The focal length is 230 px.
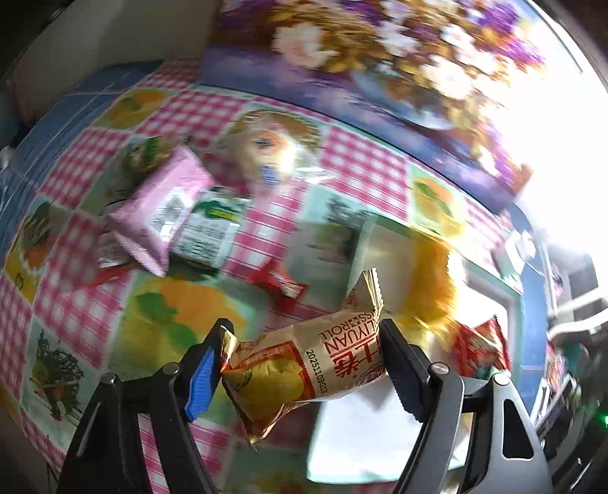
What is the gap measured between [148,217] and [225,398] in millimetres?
145

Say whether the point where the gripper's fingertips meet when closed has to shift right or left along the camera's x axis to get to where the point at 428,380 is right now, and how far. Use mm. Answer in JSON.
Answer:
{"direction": "right", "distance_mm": 45}

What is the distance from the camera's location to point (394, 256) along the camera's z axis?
22.7cm

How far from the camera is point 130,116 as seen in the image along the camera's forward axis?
22.2 cm

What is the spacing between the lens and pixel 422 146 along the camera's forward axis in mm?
292

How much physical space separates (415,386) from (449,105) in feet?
1.16

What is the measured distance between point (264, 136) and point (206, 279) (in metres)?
0.14

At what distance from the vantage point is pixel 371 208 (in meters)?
0.25

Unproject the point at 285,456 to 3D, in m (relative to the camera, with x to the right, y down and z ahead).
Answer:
(-0.014, 0.158, 0.140)

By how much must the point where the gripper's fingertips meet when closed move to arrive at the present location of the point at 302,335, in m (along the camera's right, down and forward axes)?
(0.000, -0.003, -0.034)

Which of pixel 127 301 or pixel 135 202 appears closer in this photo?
pixel 135 202

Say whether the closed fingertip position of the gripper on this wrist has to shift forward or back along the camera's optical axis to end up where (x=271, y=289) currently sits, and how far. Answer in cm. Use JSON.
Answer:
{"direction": "forward", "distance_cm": 5.0}

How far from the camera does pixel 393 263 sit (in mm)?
223

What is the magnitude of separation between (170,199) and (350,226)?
168mm

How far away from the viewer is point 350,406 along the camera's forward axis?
16.5 centimetres

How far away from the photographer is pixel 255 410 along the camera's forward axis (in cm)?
8.6

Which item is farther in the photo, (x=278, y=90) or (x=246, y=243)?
(x=278, y=90)

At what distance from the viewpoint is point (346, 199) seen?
24.2cm

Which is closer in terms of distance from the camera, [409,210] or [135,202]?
[135,202]

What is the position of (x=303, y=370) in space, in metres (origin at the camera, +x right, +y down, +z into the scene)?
(0.000, 0.044, 0.087)

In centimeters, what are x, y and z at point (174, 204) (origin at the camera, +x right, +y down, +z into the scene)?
(-9.7, -4.3, 15.4)

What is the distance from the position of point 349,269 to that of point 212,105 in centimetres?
28.7

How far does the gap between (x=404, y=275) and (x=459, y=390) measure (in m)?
0.18

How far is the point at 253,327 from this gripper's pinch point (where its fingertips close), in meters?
0.06

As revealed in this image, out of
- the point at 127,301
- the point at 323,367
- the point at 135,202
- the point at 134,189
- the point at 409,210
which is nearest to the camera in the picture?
the point at 323,367

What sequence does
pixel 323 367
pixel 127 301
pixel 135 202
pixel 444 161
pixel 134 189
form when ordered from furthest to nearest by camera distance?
pixel 444 161
pixel 134 189
pixel 127 301
pixel 135 202
pixel 323 367

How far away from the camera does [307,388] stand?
86 mm
